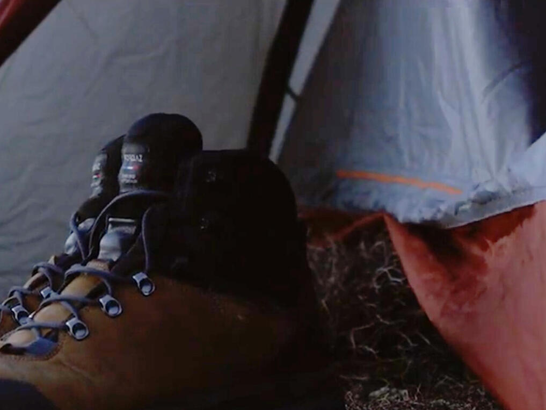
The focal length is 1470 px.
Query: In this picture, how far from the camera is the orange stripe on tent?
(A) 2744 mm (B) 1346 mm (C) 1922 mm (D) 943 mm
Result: (B)
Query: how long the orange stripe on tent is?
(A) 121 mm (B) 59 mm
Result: (A)
